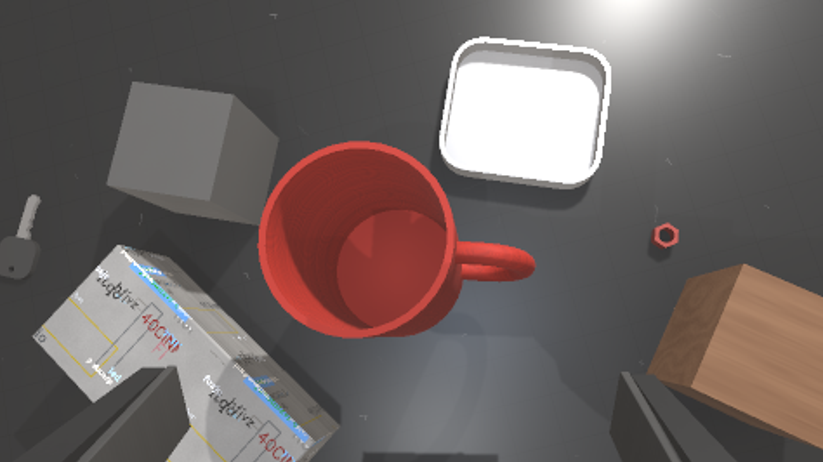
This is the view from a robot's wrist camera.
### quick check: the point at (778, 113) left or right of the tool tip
right

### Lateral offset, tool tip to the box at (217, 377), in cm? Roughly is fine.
left 11 cm

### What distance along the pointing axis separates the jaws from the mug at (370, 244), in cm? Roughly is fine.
20 cm

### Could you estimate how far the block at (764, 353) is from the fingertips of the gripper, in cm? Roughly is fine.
19 cm

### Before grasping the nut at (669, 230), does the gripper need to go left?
no

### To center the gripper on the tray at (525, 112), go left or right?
right

